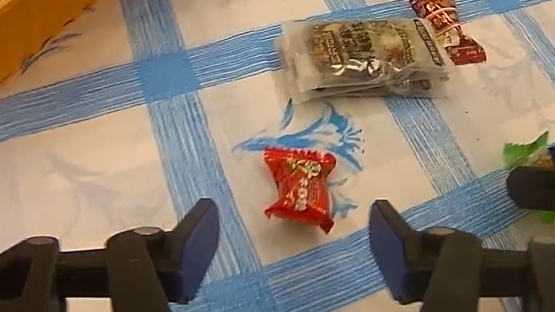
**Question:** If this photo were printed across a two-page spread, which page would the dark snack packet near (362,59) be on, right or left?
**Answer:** right

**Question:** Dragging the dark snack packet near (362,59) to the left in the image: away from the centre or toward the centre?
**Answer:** toward the centre

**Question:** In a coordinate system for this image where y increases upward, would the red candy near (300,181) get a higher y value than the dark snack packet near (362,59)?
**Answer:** no

